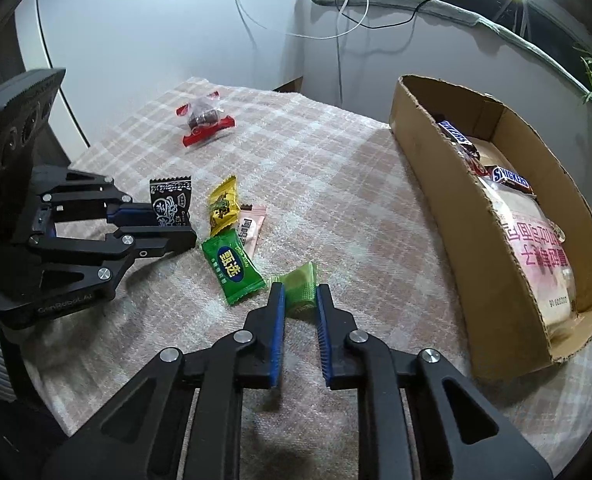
### I want the one farther from the camera, point (414,115) or point (401,62).
Point (401,62).

### How far off is point (230,235) from point (369,294), in millimetres? No need to be exact.
90 millimetres.

### What is the depth value of point (333,253), in millimetres? No need to be exact.
146 millimetres.

### Does point (369,294) fall at a range of less than 66 millimetres from the camera?
No.

### Is distance camera to point (230,235) smaller than 300 millimetres?
Yes.

